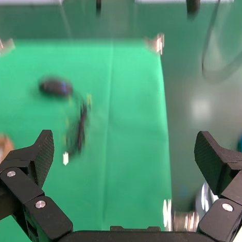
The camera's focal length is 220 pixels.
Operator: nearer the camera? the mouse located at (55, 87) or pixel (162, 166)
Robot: pixel (162, 166)
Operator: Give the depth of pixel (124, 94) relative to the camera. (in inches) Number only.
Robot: 25.8
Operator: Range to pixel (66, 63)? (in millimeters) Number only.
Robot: 732
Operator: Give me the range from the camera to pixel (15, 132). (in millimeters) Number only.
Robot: 578
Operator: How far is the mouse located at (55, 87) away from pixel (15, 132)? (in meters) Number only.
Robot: 0.169
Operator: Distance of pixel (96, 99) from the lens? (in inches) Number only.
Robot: 25.3
